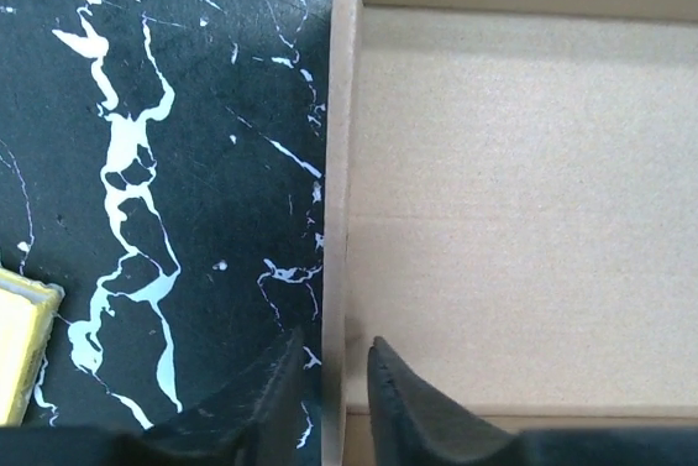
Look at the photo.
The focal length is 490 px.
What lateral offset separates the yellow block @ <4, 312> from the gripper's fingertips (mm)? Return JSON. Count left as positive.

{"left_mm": 98}

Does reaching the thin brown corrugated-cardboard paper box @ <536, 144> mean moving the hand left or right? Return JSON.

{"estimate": "right"}

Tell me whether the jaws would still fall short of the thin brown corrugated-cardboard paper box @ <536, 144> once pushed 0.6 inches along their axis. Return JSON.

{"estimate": true}

